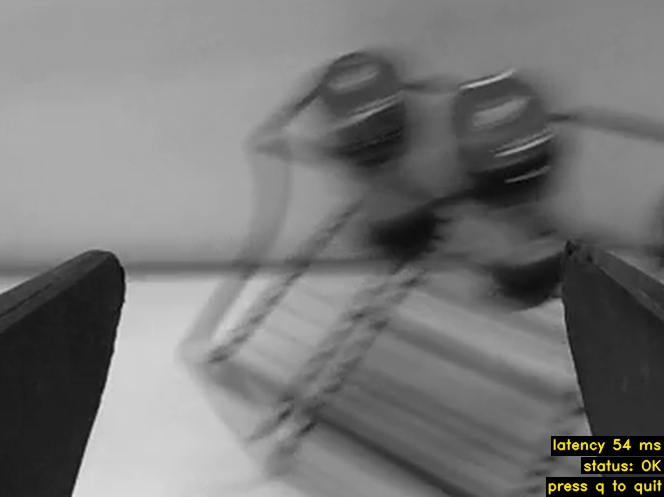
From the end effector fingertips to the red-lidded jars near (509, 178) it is 24.6 cm.
